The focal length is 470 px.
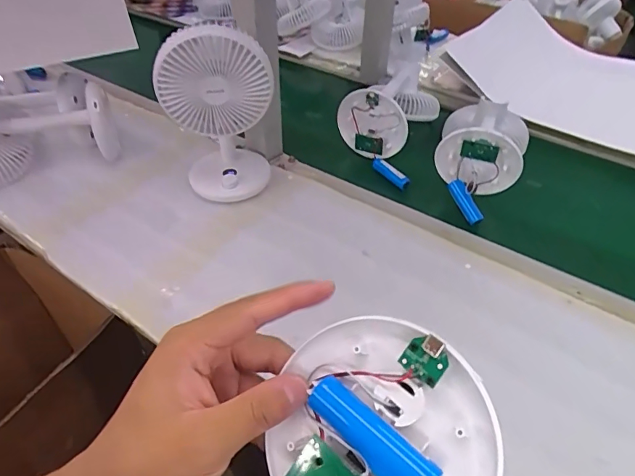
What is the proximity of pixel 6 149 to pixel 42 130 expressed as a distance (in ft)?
0.215

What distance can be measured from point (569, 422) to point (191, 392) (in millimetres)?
349

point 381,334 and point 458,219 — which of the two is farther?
point 458,219

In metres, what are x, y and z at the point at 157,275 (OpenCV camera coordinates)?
(-0.193, 0.045, 0.559)

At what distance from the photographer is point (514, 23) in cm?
92.6

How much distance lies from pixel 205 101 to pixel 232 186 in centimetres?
12.4

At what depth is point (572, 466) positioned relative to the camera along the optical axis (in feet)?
1.261

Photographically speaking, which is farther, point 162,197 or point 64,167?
point 64,167

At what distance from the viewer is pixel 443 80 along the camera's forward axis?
0.917 metres

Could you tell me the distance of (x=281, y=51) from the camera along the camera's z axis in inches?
40.99

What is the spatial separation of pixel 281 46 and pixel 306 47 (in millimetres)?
98

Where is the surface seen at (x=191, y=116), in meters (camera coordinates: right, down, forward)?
(-0.153, -0.148, 0.567)

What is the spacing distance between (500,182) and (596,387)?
0.286 meters

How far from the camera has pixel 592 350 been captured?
45.7 centimetres

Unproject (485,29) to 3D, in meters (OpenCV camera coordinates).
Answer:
(0.330, -0.409, 0.911)

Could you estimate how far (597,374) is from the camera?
0.439 meters

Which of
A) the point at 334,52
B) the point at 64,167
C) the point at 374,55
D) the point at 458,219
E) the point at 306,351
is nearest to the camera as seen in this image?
the point at 306,351

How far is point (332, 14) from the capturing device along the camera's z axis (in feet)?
3.016

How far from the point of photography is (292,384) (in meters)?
0.233

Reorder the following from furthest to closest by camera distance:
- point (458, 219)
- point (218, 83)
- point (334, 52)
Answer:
point (334, 52), point (458, 219), point (218, 83)

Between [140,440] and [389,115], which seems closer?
[140,440]

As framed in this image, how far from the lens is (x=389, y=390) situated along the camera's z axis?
214 mm

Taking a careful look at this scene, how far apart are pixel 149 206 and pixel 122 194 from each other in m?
0.072
